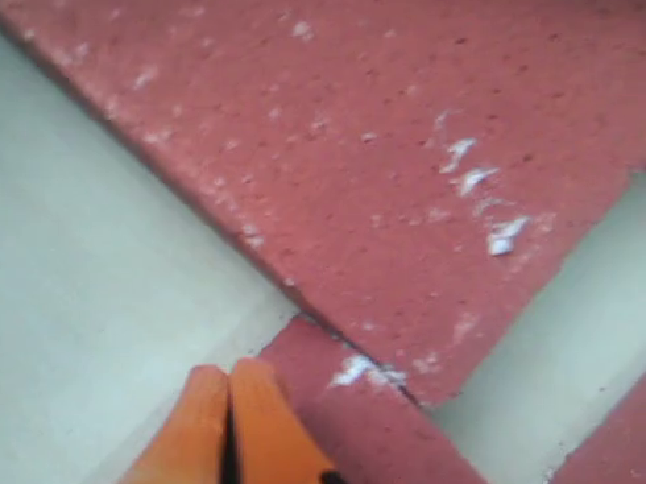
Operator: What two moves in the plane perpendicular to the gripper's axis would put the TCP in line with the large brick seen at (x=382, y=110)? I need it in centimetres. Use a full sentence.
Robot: The alignment correction needed for the large brick seen at (x=382, y=110) in gripper coordinates is 3.5 centimetres right and 4.8 centimetres up.
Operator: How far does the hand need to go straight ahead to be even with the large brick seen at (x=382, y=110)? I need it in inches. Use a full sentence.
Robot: Depth-wise, along the approach, the large brick seen at (x=382, y=110) lies in front of the fingers by 2.0 inches.
